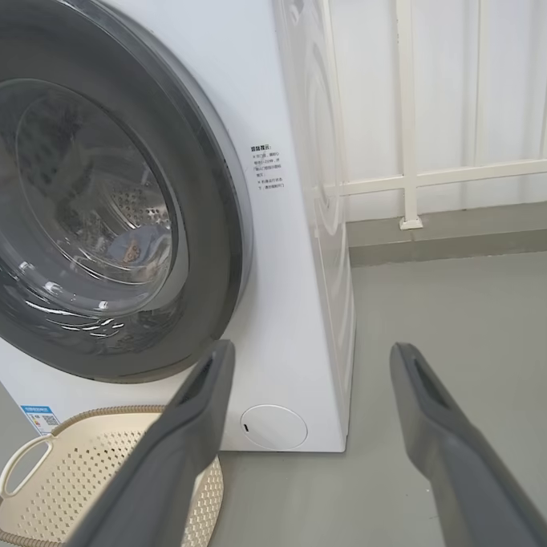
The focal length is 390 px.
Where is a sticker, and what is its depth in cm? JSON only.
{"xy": [266, 159], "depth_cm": 40.9}
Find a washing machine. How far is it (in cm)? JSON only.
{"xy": [66, 257], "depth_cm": 58.5}
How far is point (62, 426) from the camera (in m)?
0.607
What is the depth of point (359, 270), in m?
1.215
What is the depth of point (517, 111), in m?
1.064
